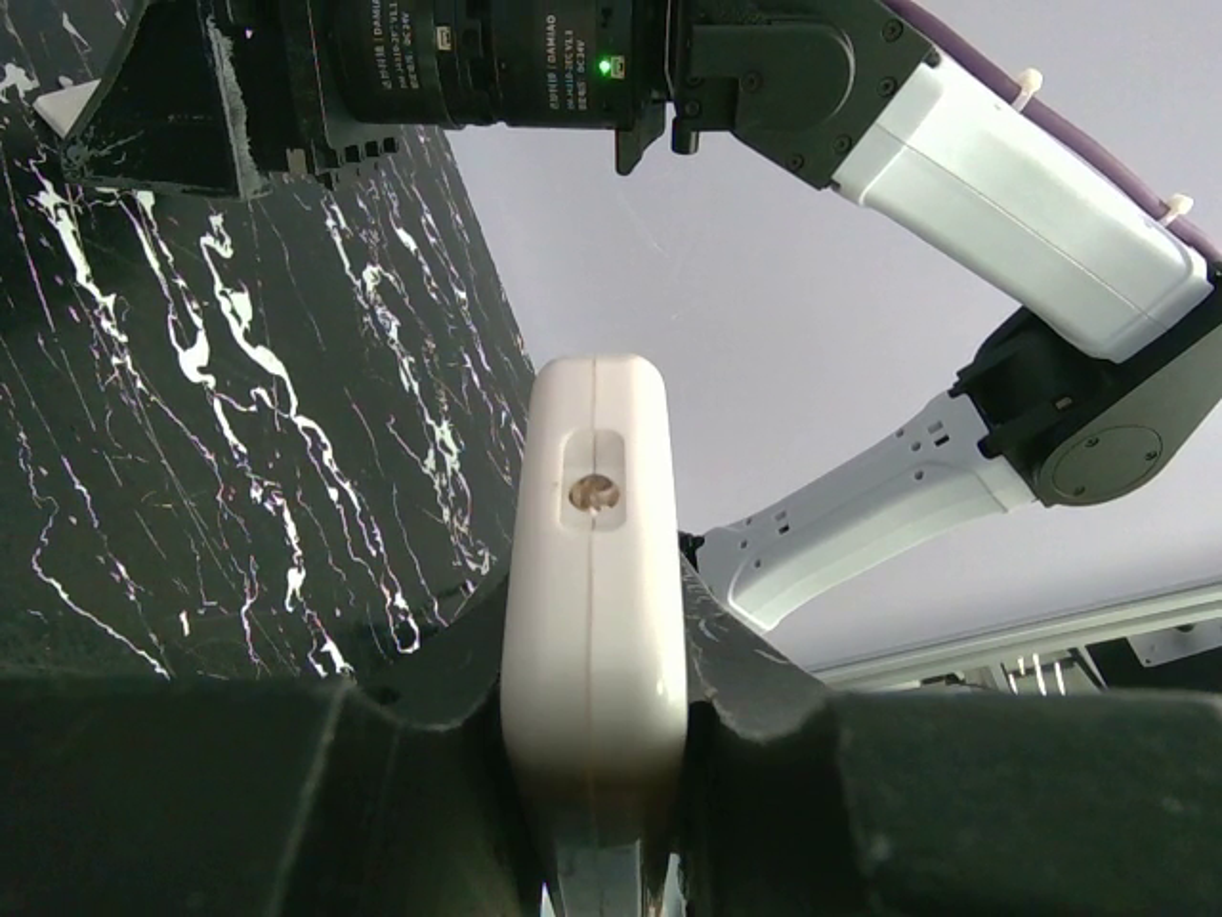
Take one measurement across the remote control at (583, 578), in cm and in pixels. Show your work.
Physical span ≈ 1.6 cm
Edge pixels: (512, 578), (680, 578)
Apparent span = 680 - 512 = 168 px
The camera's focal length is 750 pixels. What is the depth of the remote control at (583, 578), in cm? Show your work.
Distance from the camera = focal length · physical span / apparent span = 750 · 1.6 / 168 = 7.1 cm
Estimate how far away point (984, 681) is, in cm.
82.0
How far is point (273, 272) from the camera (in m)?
0.374
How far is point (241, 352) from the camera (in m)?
0.334
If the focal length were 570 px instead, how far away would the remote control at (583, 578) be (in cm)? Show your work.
Distance from the camera = focal length · physical span / apparent span = 570 · 1.6 / 168 = 5.4 cm
